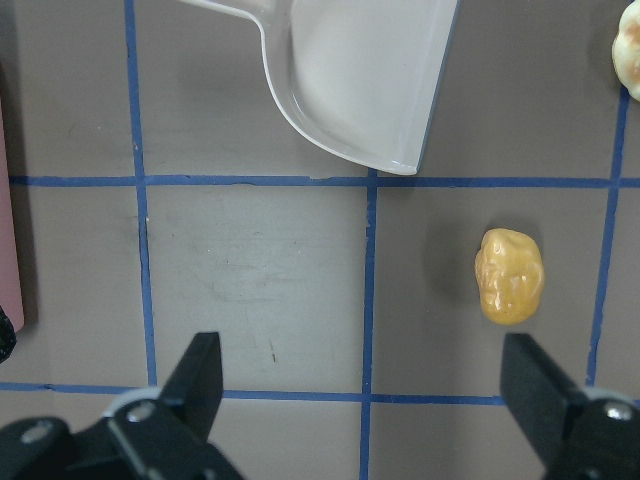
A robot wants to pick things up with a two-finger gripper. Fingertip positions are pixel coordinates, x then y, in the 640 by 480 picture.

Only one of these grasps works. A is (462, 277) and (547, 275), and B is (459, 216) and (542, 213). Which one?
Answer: A

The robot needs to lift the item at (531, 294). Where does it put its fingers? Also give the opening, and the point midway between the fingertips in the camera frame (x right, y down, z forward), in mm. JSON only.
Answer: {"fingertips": [[463, 276], [545, 268]], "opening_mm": 82, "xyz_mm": [181, 34, 464]}

